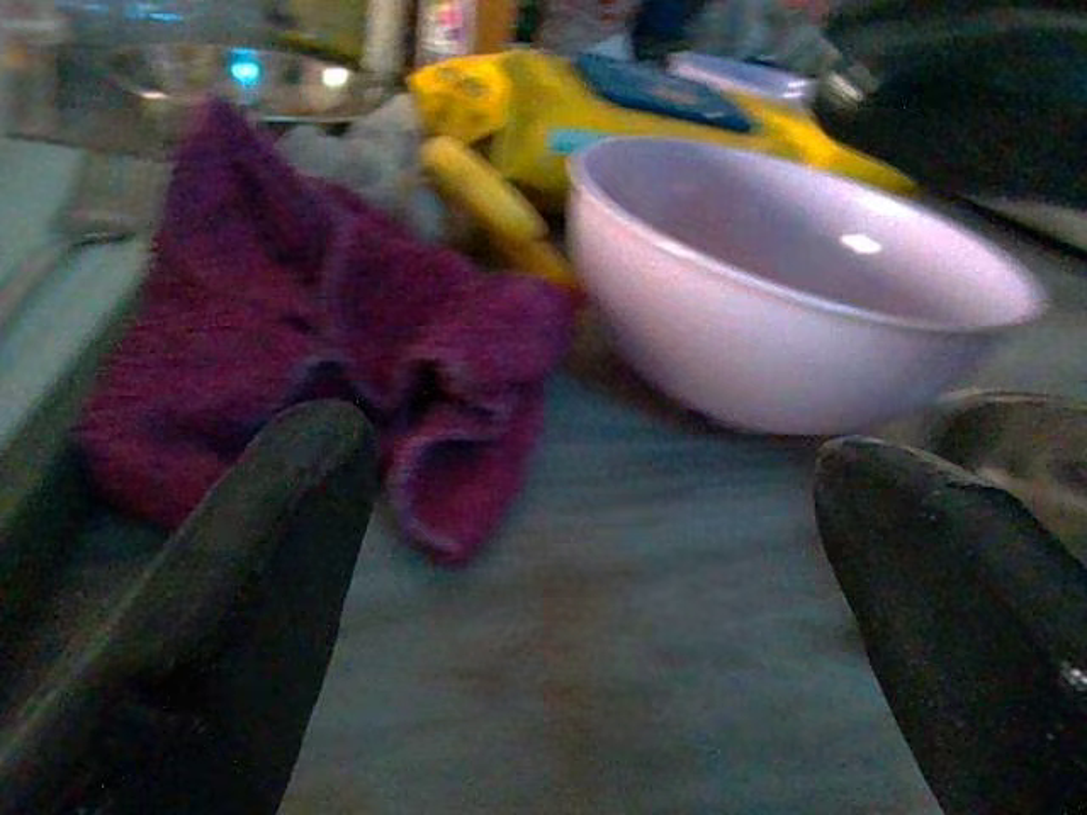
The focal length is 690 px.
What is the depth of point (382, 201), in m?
0.252
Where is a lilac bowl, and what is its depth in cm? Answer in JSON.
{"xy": [790, 297], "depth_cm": 15.8}
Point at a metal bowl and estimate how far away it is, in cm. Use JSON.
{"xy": [289, 89], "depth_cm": 38.3}
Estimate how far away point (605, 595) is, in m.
0.158
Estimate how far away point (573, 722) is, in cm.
13.1
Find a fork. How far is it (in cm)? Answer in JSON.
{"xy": [114, 194], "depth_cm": 22.2}
